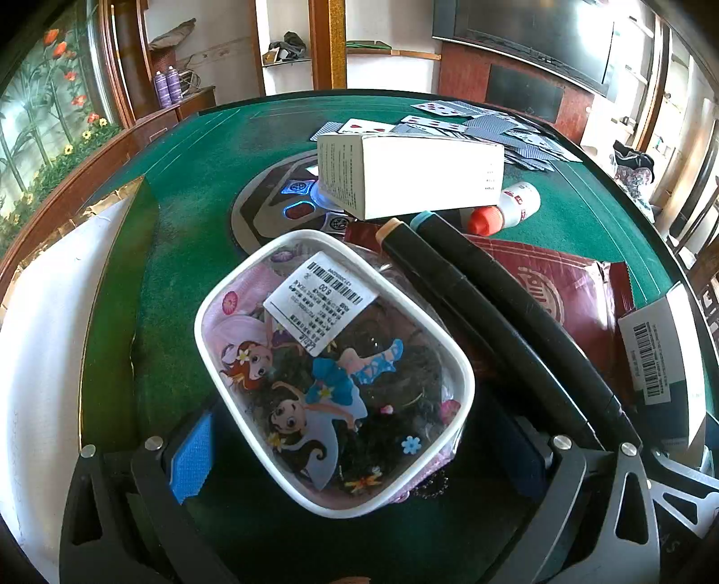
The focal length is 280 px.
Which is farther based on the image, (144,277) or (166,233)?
(166,233)

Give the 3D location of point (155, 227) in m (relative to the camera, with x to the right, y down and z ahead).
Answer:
(-0.179, -0.067, 0.190)

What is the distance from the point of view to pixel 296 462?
70mm

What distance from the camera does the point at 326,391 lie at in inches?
3.01

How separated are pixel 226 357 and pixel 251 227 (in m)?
0.120

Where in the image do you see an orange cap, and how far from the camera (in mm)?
(485,221), 161 mm

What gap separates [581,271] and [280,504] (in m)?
0.171

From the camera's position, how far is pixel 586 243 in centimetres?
17.8

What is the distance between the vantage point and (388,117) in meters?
0.329

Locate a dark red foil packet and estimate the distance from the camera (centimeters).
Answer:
(562,288), 10.1 centimeters

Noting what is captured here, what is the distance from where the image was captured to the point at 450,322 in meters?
0.093

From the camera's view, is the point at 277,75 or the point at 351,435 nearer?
the point at 351,435

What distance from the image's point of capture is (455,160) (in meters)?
0.129

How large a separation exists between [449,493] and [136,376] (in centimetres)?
16.6

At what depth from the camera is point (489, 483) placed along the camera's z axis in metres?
0.088

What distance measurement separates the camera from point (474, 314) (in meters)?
0.088

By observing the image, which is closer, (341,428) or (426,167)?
(341,428)

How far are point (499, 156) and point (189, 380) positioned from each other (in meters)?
0.217

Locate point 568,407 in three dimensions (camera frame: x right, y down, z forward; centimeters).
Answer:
(7.0, 3.5, 6.8)

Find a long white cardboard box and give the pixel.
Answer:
(409, 175)
